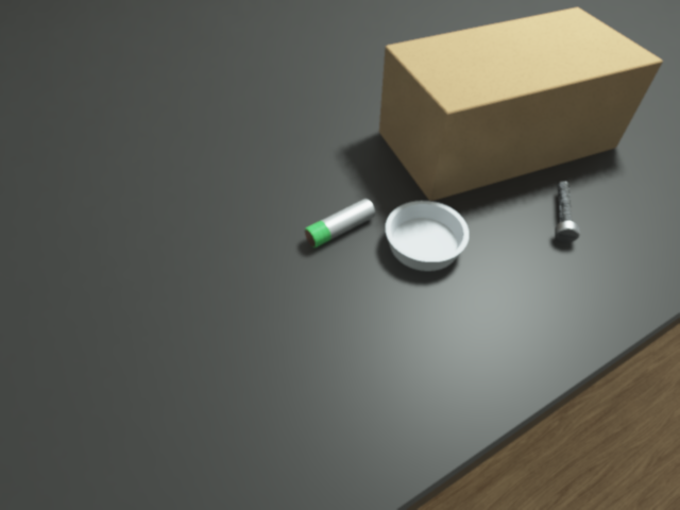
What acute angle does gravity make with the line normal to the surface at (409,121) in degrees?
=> 90
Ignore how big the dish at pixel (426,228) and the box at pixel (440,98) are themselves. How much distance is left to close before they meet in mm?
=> 15
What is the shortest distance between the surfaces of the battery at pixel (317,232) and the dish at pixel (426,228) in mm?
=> 13
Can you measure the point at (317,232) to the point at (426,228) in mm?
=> 77
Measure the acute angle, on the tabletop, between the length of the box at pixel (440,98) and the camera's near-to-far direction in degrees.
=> 68
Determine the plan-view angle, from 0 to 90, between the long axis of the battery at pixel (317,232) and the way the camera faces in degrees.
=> 55
